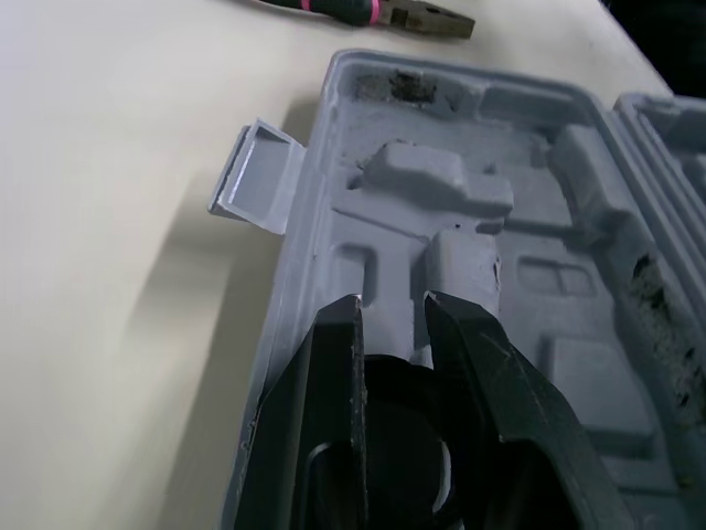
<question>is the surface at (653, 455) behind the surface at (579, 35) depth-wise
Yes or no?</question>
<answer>no</answer>
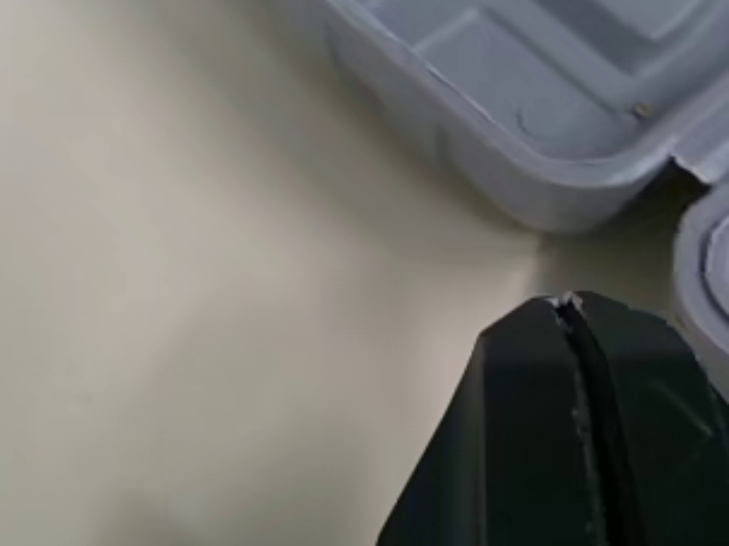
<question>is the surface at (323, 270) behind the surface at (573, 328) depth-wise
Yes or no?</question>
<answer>yes</answer>
